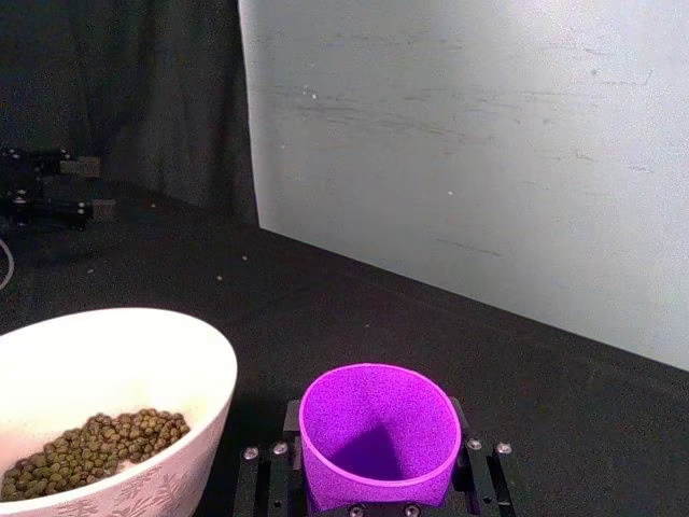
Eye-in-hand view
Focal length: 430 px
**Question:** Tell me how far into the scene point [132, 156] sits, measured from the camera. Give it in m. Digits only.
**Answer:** 0.879

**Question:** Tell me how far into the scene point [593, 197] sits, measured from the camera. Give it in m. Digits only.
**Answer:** 0.622

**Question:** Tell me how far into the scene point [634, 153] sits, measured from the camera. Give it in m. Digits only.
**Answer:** 0.578

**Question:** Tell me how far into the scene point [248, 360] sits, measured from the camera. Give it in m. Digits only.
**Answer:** 0.344

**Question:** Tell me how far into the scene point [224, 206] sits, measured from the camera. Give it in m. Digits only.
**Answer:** 0.942

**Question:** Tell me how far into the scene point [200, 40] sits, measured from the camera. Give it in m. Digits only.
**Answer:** 0.844

